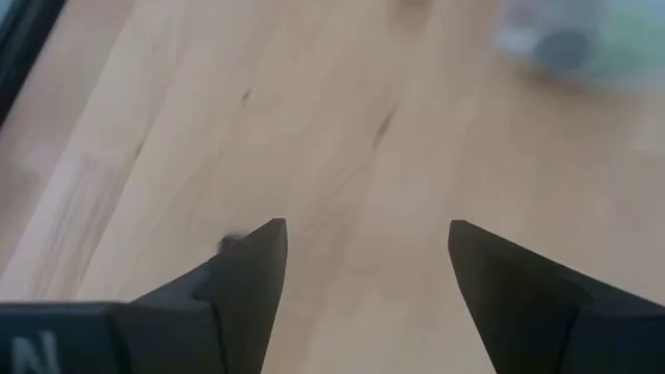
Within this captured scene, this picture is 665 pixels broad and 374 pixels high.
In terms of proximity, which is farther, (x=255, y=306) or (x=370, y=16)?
(x=370, y=16)

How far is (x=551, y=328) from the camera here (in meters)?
0.062

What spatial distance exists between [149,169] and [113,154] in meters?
0.024

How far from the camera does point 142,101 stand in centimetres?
20.3

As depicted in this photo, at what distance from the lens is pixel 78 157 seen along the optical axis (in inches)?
7.81

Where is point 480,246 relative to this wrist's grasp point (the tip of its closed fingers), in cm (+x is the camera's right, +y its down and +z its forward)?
(2.8, -0.3, -2.4)

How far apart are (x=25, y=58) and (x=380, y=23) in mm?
225

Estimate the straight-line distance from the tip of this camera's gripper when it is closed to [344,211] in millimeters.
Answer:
83

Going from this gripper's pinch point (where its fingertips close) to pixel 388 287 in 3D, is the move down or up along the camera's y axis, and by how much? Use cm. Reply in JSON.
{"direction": "down", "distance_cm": 3.9}

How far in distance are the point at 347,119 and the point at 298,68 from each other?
0.150 ft

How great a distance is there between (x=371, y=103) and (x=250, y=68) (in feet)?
0.255

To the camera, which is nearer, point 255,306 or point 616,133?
point 255,306

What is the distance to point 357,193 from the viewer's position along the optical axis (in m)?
0.193

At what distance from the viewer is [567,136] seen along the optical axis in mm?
199

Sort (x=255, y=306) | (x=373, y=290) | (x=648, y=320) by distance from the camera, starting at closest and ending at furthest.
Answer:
1. (x=648, y=320)
2. (x=255, y=306)
3. (x=373, y=290)

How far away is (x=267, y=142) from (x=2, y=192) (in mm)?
159

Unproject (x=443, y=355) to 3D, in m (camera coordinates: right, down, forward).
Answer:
(0.061, 0.093, 0.181)

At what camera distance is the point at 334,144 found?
19.7 cm

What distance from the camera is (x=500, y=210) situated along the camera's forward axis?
19.1 cm

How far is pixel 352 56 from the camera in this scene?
0.208m

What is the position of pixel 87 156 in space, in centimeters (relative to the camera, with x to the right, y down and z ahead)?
(-14.6, -1.7, 19.8)

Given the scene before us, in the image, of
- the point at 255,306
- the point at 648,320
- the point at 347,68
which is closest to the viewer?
the point at 648,320

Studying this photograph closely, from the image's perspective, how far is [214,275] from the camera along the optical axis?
0.067 meters

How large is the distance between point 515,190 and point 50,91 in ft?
0.946

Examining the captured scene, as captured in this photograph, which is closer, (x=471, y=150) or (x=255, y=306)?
(x=255, y=306)

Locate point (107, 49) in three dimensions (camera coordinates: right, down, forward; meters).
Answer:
(-0.142, -0.086, 0.210)

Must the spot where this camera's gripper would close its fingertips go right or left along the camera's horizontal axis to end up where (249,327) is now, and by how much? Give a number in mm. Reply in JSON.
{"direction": "left", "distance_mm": 30}
